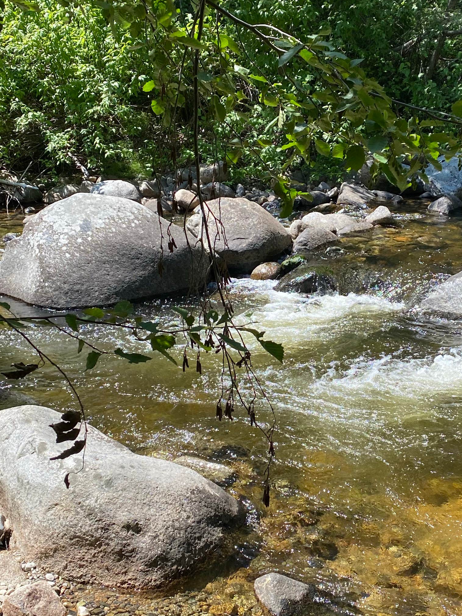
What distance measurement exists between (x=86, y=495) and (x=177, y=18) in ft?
9.18

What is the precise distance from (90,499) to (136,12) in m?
2.96

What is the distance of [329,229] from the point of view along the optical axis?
36.9 ft

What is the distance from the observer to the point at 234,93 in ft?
6.96

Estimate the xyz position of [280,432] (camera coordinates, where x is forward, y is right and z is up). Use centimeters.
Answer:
(601, 39, -96)

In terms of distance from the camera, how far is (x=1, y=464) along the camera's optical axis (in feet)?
15.4

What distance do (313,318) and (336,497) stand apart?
11.6 feet

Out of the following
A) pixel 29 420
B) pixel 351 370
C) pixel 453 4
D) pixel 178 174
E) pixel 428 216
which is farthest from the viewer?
pixel 453 4

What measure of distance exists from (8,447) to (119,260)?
4.00m

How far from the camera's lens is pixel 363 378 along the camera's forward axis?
6995 millimetres

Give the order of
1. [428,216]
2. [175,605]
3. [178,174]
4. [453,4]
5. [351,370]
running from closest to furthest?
[178,174], [175,605], [351,370], [428,216], [453,4]

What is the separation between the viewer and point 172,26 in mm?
2118

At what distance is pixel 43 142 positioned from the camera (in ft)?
43.0

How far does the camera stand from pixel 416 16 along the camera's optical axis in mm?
14991

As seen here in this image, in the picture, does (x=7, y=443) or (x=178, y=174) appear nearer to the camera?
(x=178, y=174)

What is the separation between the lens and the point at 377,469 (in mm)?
5476

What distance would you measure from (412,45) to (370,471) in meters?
12.9

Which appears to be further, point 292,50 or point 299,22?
point 299,22

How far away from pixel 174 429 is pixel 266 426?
28.1 inches

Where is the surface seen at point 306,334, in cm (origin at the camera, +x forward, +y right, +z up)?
(801, 79, -27)

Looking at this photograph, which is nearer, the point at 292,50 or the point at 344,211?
the point at 292,50

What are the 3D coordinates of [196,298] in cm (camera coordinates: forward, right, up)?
(764, -33, 10)

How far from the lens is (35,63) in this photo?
12.6m
